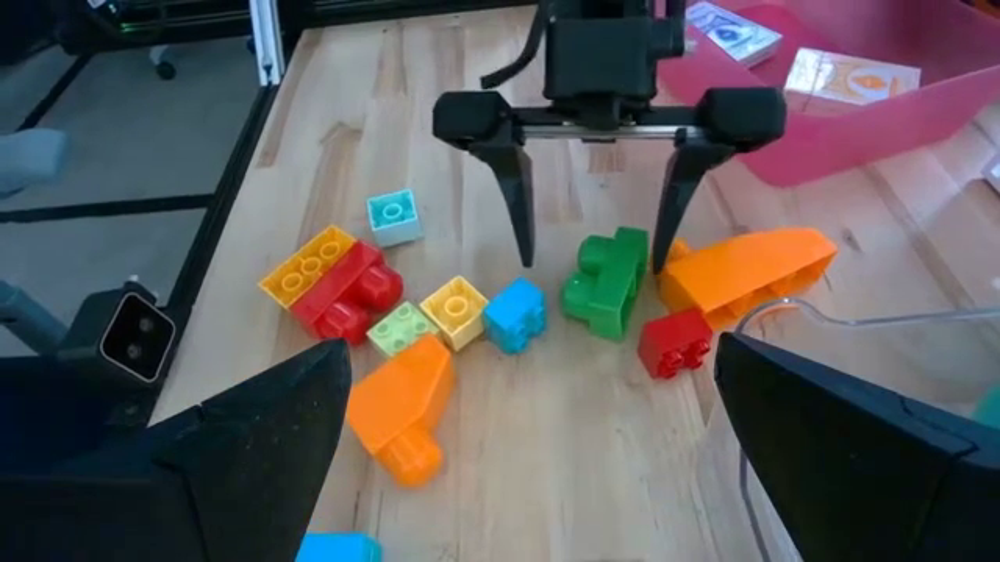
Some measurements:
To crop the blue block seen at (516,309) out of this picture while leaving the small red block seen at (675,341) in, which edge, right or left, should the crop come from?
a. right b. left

b.

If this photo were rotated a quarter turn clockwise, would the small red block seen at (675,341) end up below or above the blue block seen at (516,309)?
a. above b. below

b.

